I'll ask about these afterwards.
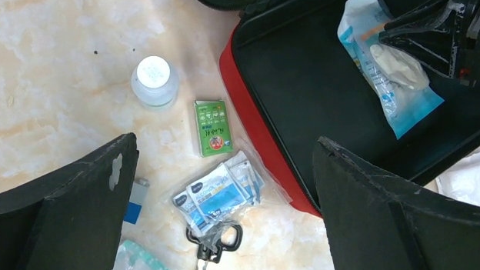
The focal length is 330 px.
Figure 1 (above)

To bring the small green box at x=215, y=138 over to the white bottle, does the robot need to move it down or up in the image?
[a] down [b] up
[b] up
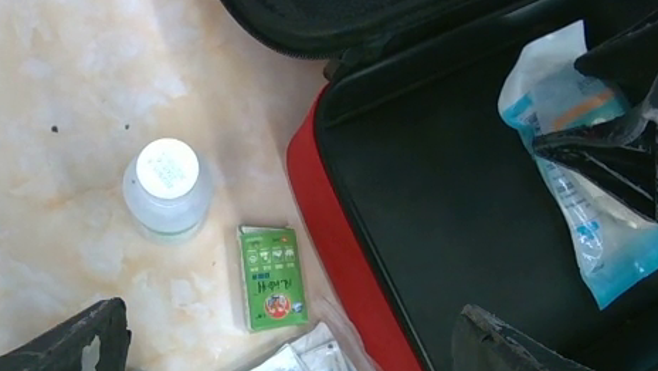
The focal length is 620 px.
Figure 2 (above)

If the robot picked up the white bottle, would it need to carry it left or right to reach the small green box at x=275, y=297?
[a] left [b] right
[b] right
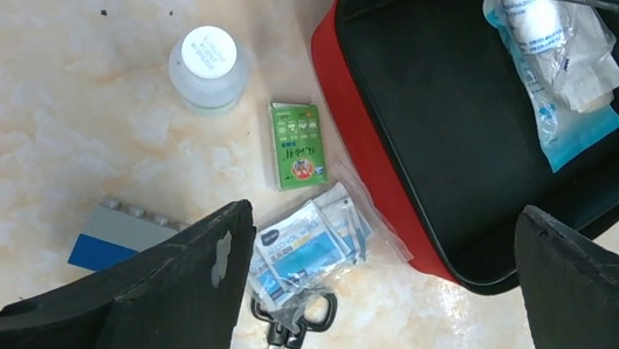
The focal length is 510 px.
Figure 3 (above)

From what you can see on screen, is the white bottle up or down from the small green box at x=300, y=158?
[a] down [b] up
[b] up
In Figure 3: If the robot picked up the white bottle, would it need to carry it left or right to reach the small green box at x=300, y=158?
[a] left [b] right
[b] right
